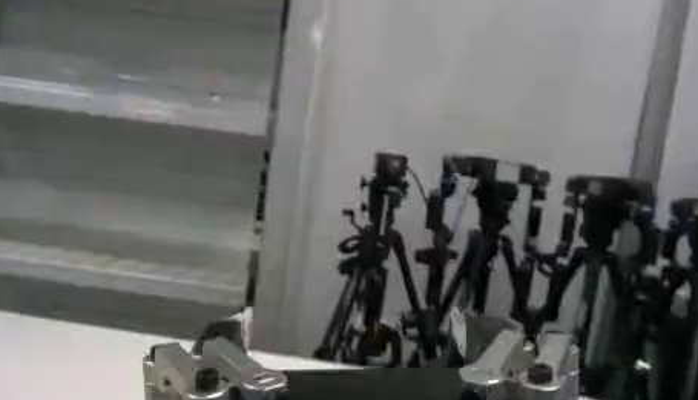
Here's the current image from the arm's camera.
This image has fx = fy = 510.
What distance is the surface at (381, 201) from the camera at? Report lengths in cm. 116 cm
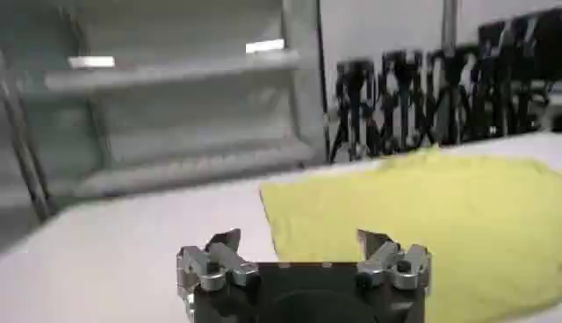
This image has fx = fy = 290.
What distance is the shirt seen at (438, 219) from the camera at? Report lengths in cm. 36 cm
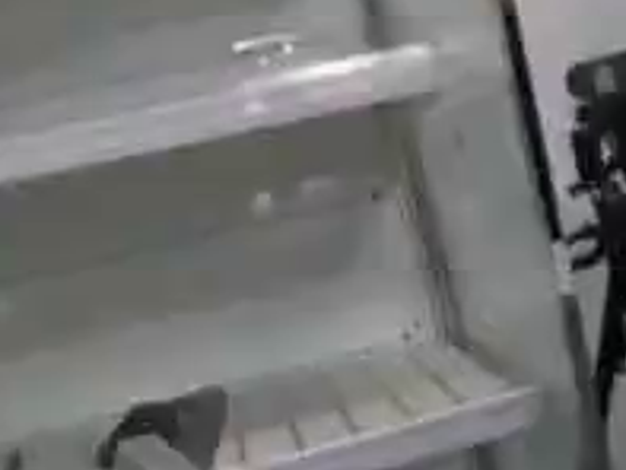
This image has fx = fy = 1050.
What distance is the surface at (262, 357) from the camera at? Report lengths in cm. 142 cm
